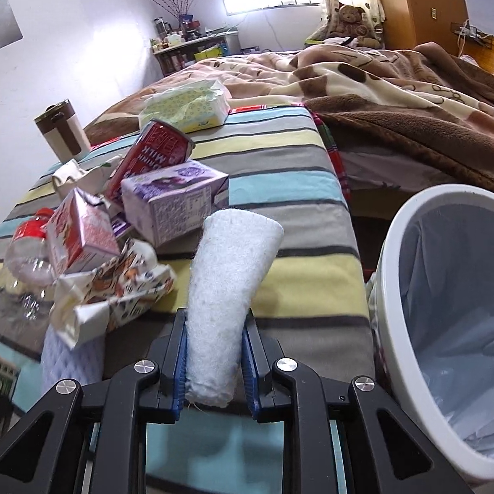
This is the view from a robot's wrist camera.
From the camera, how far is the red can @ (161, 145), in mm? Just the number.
200
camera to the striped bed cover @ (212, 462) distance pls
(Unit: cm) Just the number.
9.5
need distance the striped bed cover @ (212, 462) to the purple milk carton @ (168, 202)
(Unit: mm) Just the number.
154
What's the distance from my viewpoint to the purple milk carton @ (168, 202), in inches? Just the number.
6.5
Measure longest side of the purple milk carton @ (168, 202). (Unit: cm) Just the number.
8.1
